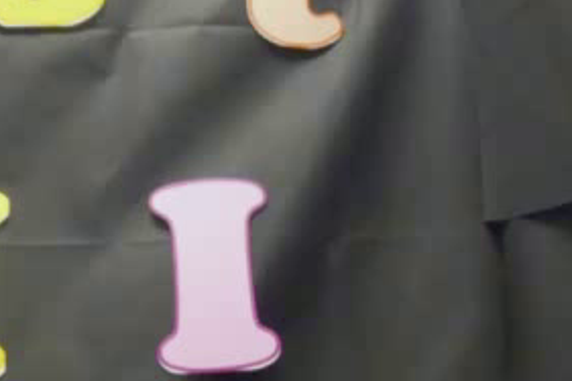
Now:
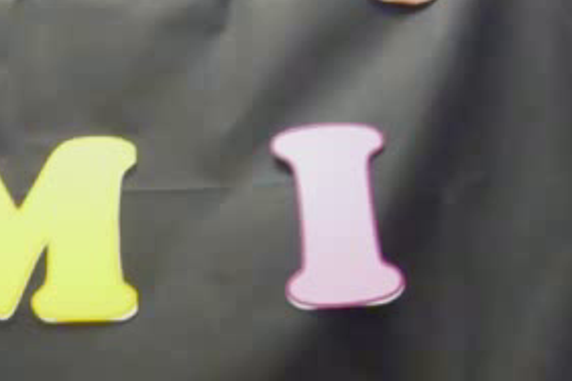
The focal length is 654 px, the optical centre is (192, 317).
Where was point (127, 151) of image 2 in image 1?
[0, 203]
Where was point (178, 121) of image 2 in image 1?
[56, 171]
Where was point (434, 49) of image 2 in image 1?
[329, 98]
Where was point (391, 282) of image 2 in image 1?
[267, 347]
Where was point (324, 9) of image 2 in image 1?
[216, 53]
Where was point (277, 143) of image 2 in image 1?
[155, 198]
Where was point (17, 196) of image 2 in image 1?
out of view
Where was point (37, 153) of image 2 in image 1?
out of view
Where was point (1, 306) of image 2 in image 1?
out of view
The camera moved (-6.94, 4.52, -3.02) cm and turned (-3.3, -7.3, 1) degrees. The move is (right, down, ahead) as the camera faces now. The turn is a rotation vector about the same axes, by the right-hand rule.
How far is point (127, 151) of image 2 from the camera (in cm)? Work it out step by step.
Same point in image 1: (0, 203)
Lens distortion: too large to triangulate
Depth by eye ≈ 95.4 cm
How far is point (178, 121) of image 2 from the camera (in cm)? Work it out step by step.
Same point in image 1: (56, 171)
Lens distortion: too large to triangulate
Depth by eye ≈ 96.1 cm
